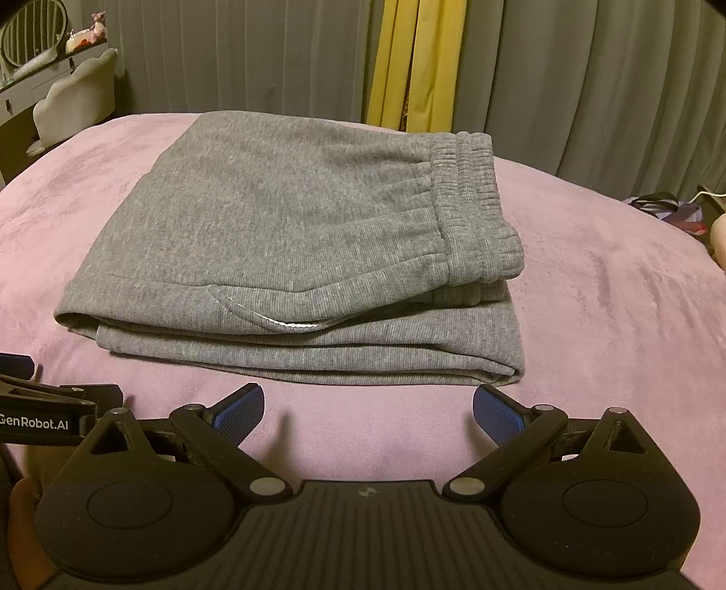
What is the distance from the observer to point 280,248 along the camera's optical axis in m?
0.211

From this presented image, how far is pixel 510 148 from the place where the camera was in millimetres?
978

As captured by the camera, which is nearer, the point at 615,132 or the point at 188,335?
the point at 188,335

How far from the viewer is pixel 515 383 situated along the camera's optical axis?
0.640 ft

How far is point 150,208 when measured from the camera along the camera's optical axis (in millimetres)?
205

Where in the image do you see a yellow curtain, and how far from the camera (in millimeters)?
(418, 59), 814 millimeters

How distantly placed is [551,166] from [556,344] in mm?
1037

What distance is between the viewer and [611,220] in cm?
36.9

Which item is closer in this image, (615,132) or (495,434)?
(495,434)

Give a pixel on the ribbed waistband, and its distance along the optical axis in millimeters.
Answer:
(472,204), 208 millimeters

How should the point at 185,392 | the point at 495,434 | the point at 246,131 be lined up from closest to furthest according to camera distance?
1. the point at 495,434
2. the point at 185,392
3. the point at 246,131

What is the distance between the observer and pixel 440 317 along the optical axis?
0.189m

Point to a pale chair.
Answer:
(75, 105)

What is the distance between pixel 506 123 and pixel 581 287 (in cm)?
92.0

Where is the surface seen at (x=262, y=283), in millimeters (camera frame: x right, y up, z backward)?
(-59, 16, -178)

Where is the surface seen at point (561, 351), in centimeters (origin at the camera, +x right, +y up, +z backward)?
(13.7, -2.7, -21.5)

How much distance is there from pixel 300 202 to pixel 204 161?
0.099m

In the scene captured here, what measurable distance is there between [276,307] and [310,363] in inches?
1.47

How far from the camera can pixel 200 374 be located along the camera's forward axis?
0.182 m

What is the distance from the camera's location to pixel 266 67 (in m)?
0.945
